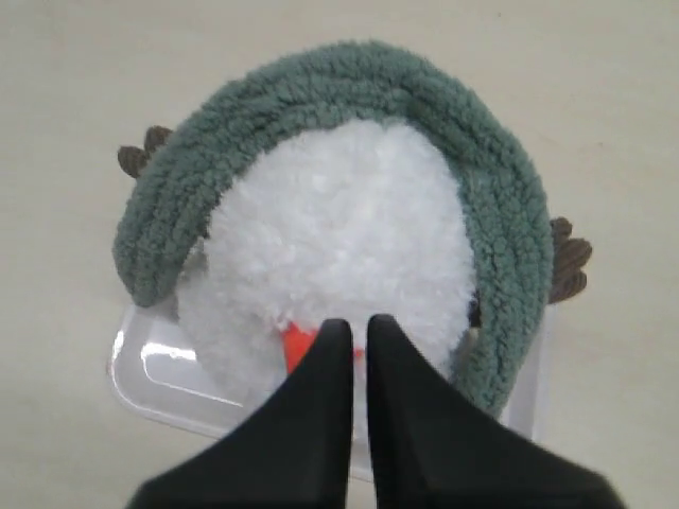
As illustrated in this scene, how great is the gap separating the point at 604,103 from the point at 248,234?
35.3 cm

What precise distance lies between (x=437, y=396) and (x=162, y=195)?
0.534 ft

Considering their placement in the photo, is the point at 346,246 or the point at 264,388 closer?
the point at 346,246

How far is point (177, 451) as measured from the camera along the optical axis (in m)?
0.309

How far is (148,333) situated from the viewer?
13.09 inches

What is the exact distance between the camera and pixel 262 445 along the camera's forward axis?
6.5 centimetres

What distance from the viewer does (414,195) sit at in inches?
7.15

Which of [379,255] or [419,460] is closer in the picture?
[419,460]

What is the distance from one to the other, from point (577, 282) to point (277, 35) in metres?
0.305

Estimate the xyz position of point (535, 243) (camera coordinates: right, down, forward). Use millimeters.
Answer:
(76, 4, 203)

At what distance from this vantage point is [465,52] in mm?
431

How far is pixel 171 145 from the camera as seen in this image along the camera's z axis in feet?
0.663

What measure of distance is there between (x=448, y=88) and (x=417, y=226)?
0.057 metres

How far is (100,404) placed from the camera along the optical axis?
0.317 meters

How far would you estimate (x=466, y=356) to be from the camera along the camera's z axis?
0.732 feet

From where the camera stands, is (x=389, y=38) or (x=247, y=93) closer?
(x=247, y=93)

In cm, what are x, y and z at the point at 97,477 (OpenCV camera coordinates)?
(-13.8, 14.0, 30.3)

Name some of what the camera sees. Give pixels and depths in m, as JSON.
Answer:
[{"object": "scarf", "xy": [350, 74], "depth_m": 0.191}, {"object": "tray", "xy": [160, 371], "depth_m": 0.324}]
